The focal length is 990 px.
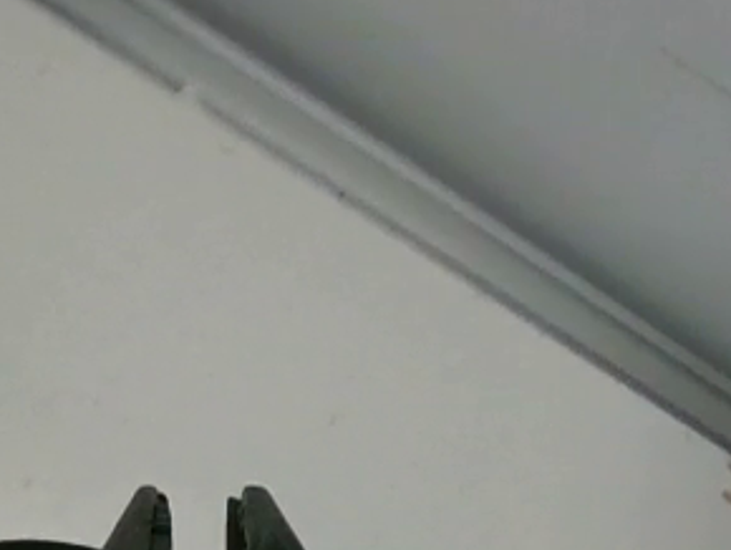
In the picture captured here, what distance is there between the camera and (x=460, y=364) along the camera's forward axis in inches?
22.85

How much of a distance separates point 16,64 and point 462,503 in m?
0.33

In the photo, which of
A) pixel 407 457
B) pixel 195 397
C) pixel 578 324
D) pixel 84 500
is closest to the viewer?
pixel 84 500

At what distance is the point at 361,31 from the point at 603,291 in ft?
0.81

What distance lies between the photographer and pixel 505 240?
2.102 ft

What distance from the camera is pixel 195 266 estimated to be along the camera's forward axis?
506 millimetres

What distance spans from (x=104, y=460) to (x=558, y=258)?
1.130 ft

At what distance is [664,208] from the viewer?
0.61 meters

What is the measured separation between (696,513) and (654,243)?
6.83 inches

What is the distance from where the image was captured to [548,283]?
25.64 inches

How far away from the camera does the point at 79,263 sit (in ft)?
1.55

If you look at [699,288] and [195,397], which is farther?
[699,288]

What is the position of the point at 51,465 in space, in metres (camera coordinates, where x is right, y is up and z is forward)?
(-0.146, -0.088, 0.442)

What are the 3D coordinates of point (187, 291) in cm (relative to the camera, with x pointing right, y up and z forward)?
(-9.1, -0.8, 50.0)

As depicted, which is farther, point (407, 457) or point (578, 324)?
point (578, 324)

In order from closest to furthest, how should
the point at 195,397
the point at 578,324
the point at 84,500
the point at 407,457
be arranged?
the point at 84,500 → the point at 195,397 → the point at 407,457 → the point at 578,324

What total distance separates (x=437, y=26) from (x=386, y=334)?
0.17 m

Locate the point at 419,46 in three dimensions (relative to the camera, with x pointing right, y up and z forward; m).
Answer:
(0.027, 0.122, 0.555)

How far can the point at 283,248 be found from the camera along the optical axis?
536mm

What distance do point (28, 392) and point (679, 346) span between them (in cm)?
44.8

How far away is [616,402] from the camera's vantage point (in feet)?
2.10

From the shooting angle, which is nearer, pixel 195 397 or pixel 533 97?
pixel 195 397

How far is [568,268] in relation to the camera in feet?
2.19
